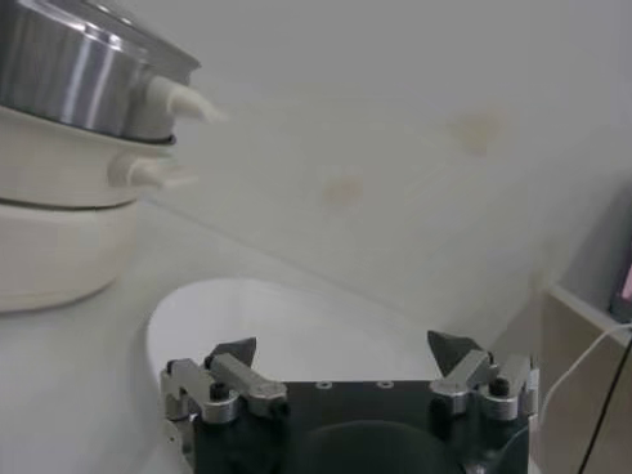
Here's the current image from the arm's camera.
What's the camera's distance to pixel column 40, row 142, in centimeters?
26.2

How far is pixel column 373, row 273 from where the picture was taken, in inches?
28.3

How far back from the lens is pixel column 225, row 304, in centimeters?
43.7

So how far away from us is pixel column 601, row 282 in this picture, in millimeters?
739

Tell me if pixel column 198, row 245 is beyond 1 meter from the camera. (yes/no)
no

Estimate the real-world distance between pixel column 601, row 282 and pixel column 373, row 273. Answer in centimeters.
41.3

